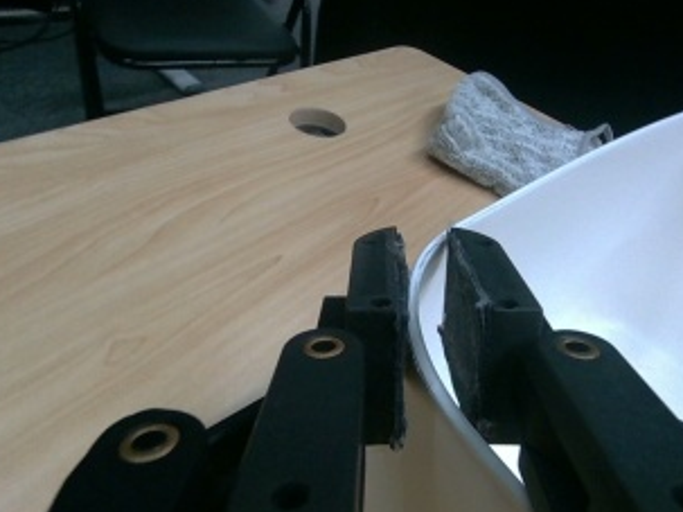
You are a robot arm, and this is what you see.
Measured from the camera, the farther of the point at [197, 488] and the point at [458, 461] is the point at [458, 461].
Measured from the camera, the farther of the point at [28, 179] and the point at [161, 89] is the point at [161, 89].
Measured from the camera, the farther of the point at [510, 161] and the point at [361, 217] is the point at [510, 161].
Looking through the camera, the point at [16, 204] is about 30.2 centimetres away.
